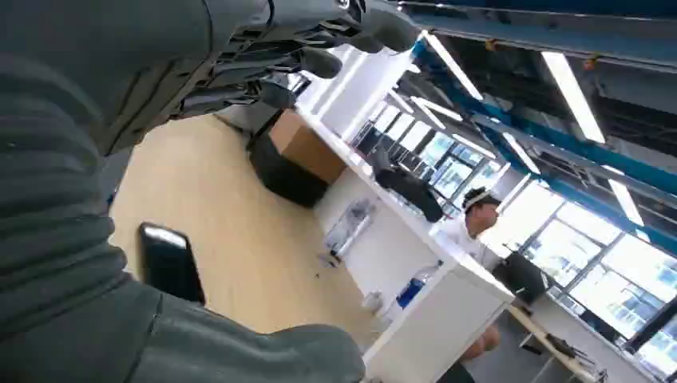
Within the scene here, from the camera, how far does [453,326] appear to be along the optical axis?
0.546 m

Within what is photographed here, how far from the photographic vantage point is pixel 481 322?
571 mm

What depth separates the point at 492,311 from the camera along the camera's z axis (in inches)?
22.60

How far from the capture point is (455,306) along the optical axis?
533 mm
